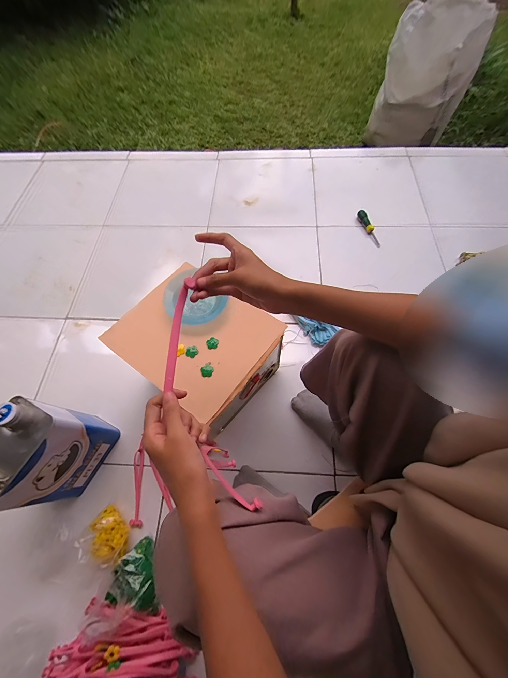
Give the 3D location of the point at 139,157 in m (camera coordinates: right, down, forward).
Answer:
(-0.481, -0.761, 1.120)

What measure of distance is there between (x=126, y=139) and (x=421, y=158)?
153.5 cm

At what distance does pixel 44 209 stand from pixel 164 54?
5.678 ft

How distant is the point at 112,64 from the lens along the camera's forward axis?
1814 millimetres

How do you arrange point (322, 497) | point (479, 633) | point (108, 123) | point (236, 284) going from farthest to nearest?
point (108, 123) → point (322, 497) → point (236, 284) → point (479, 633)

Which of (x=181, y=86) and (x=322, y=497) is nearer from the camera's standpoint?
(x=322, y=497)

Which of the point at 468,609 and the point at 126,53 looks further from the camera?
the point at 126,53

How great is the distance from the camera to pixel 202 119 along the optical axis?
5.216 feet

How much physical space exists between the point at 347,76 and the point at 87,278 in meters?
2.090

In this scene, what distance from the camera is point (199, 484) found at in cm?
24.9

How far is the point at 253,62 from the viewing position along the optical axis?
182.1 cm

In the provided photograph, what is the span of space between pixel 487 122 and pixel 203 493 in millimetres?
2173

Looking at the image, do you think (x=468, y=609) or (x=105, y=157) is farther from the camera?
(x=105, y=157)

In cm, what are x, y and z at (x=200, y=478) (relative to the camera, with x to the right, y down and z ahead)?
(-5.0, 13.1, 25.2)

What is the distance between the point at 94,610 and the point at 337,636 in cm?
50.5

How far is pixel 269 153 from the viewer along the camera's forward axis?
107.9 centimetres

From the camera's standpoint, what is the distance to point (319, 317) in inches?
12.89

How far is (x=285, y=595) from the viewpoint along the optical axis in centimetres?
27.6

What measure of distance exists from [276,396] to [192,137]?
1.619m

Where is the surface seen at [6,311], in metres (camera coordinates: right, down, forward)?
(-0.751, -0.083, 0.809)

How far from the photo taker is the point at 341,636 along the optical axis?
281 millimetres

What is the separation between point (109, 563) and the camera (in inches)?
20.72

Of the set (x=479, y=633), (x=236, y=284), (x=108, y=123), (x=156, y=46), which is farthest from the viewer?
(x=156, y=46)
